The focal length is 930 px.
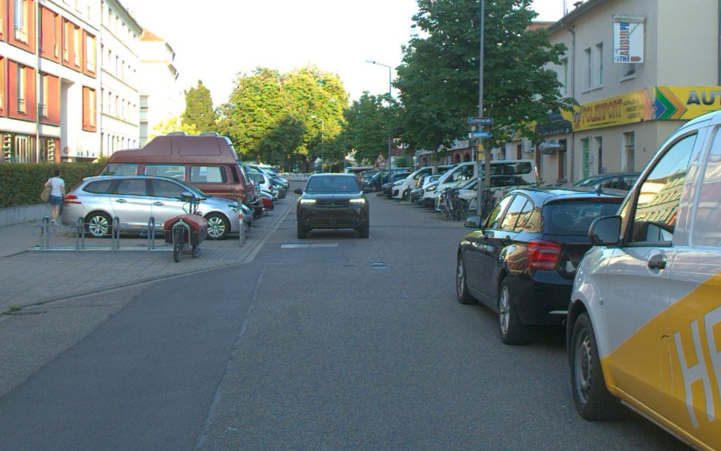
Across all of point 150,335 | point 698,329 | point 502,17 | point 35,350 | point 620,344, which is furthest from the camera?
point 502,17

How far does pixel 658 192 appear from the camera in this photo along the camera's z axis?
5.32 meters

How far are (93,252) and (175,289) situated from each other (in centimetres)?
614

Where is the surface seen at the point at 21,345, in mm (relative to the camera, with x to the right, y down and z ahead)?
(-3283, 1107, 9025)

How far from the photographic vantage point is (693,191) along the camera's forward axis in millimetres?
4687

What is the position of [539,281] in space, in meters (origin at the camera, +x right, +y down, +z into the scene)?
(1.57, 0.46, 8.19)

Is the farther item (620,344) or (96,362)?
(96,362)

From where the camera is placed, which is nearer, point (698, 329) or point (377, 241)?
point (698, 329)

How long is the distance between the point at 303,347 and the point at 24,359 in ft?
8.21

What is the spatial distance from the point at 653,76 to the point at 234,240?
52.8 feet

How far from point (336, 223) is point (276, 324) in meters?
12.7

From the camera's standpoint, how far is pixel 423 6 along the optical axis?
33416mm

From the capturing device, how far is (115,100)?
71730 mm

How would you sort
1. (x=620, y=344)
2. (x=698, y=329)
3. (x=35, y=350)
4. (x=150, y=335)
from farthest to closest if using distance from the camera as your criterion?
(x=150, y=335), (x=35, y=350), (x=620, y=344), (x=698, y=329)

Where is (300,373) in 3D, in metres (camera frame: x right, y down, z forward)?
(-0.48, 1.12, 7.45)

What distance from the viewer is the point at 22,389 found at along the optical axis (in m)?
7.12

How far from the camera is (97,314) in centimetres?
1100

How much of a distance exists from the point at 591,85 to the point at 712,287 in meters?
34.4

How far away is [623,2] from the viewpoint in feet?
109

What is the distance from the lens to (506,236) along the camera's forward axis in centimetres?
837

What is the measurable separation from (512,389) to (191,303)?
5.35m

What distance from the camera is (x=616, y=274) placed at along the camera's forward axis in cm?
566

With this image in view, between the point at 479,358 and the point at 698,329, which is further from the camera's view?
the point at 479,358
